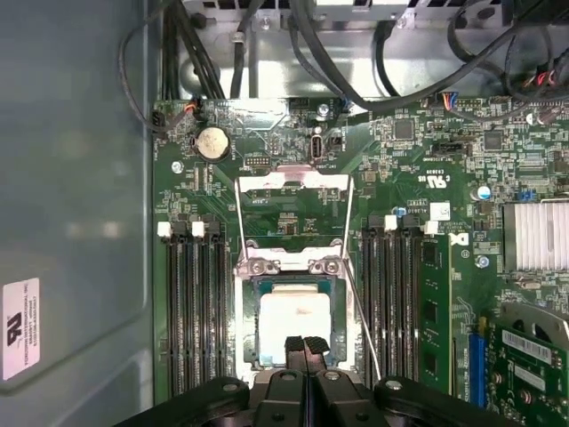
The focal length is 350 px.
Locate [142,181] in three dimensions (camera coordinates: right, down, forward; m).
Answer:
(-0.087, -0.023, 0.219)

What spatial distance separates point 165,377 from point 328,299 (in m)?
0.12

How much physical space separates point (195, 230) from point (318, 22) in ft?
0.54

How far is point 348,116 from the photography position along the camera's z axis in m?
0.23

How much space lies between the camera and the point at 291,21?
0.24m

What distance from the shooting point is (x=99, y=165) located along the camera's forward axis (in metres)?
0.17

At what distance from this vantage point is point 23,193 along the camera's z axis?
0.389ft

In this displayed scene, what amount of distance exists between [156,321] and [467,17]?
0.29 metres

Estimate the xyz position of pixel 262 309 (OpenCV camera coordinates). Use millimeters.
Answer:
(-12, 56, 217)

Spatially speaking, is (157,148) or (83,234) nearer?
(83,234)

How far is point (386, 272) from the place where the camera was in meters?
0.22

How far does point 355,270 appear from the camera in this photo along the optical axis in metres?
0.22

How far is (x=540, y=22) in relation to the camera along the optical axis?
18.2 centimetres

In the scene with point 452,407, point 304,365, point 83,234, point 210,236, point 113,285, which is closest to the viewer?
point 452,407

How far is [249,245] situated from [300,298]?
0.05 m

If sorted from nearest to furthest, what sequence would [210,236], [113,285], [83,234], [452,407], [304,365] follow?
[452,407] → [304,365] → [83,234] → [113,285] → [210,236]

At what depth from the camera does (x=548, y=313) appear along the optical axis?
6.64 inches

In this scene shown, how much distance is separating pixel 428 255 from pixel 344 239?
5.0 cm

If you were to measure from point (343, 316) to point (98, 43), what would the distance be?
0.20 m

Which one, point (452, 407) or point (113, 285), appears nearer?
point (452, 407)

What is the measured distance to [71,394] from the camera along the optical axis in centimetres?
14.3

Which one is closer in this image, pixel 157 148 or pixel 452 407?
pixel 452 407

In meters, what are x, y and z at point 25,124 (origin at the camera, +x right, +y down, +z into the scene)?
(-0.088, -0.032, 0.119)
